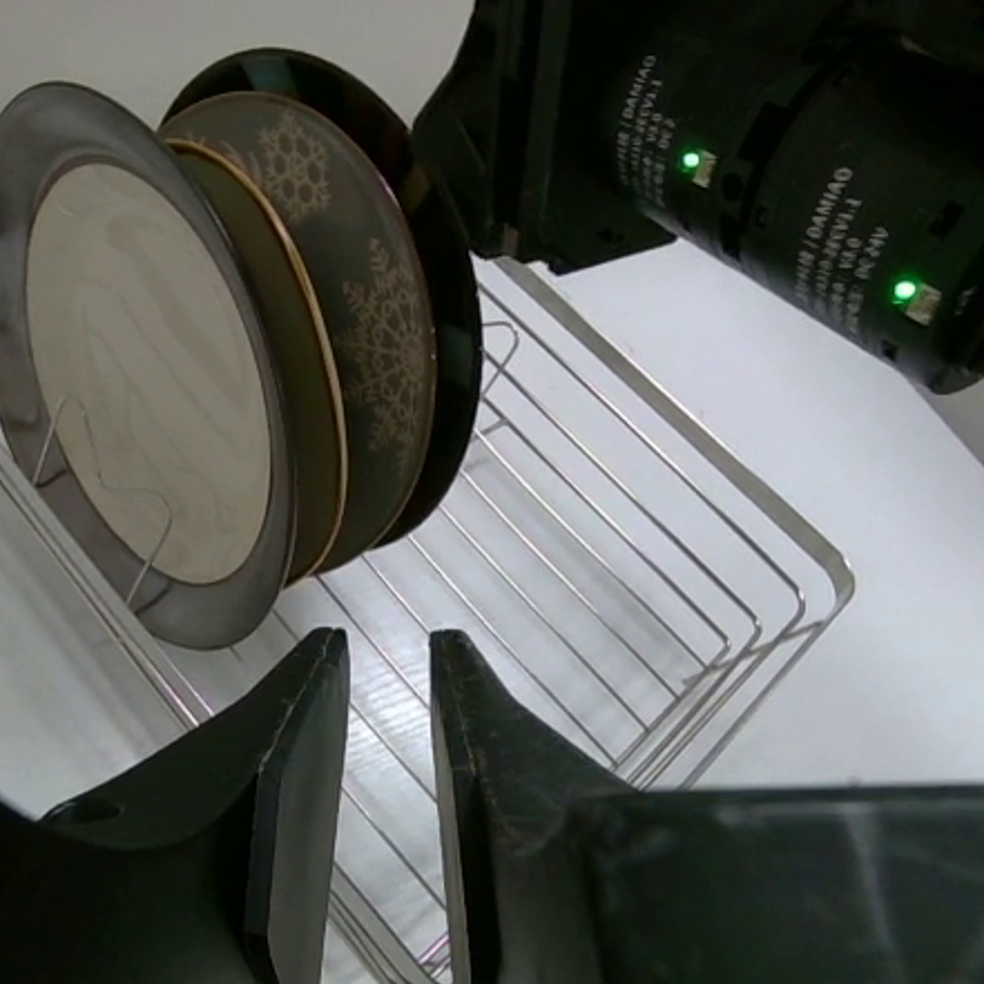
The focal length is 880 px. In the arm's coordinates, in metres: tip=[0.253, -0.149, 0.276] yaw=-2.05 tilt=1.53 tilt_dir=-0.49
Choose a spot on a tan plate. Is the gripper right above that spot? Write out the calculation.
Tan plate: at (282, 280)
Where the gripper would land: (224, 961)
Gap right in the picture ≈ -0.022 m (measured in the arm's xy plane; from this camera angle, the point appears right of the landing spot)
Gap up in the picture ≈ 0.180 m
Picture right, in the arm's axes = (cos(yaw), sin(yaw)) = (cos(-2.05), sin(-2.05)) = (-0.461, -0.887)
Picture up, in the arm's axes = (-sin(yaw), cos(yaw)) = (0.887, -0.461)
Move = gap right × picture right + gap up × picture up = -0.022 × (-0.461, -0.887) + 0.180 × (0.887, -0.461) = (0.170, -0.063) m
Goal = tip + move = (0.253, -0.149) + (0.170, -0.063) = (0.423, -0.212) m
Distance to move = √(0.170² + (-0.063)²) = 0.181 m
Lined up (within 0.02 m)? 0.181 ≥ 0.02, so no
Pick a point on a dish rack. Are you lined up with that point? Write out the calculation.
Dish rack: at (639, 585)
Where the gripper would land: (224, 961)
Gap right in the picture ≈ 0.222 m
Gap up in the picture ≈ 0.223 m
Picture right, in the arm's axes = (cos(yaw), sin(yaw)) = (cos(-2.05), sin(-2.05)) = (-0.461, -0.887)
Picture up, in the arm's axes = (-sin(yaw), cos(yaw)) = (0.887, -0.461)
Move = gap right × picture right + gap up × picture up = 0.222 × (-0.461, -0.887) + 0.223 × (0.887, -0.461) = (0.095, -0.300) m
Goal = tip + move = (0.253, -0.149) + (0.095, -0.300) = (0.348, -0.449) m
Distance to move = √(0.095² + (-0.300)²) = 0.315 m
Lined up (within 0.02 m)? 0.315 ≥ 0.02, so no
